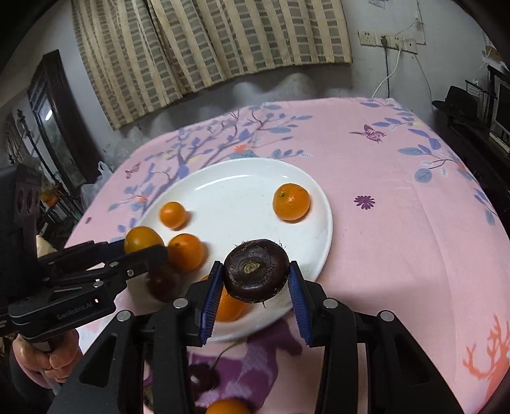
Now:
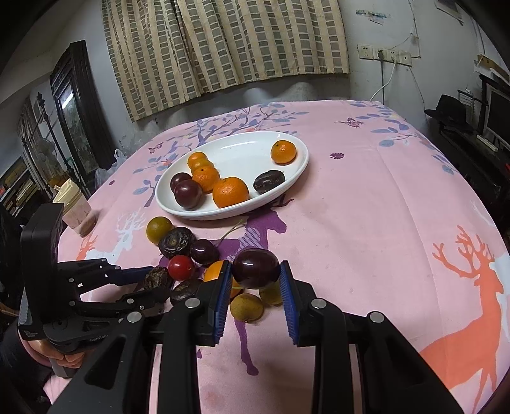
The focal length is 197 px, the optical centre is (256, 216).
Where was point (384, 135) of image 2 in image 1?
[416, 159]
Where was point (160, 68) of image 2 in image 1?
[136, 71]
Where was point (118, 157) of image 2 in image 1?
[102, 170]
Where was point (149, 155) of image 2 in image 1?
[125, 182]
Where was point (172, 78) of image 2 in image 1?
[149, 80]
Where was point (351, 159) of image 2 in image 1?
[384, 210]
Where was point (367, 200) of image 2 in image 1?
[408, 292]
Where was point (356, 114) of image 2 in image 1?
[371, 119]
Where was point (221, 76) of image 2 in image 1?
[204, 72]
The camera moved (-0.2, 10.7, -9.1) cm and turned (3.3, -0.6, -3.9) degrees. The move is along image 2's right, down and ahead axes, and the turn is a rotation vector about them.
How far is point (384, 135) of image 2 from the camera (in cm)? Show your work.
Same point in image 1: (416, 159)
Lens distortion: too large to triangulate
Depth by eye ~ 31.8 cm
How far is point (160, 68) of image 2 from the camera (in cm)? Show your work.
Same point in image 1: (136, 71)
Lens distortion: too large to triangulate
Depth by eye ~ 77.3 cm
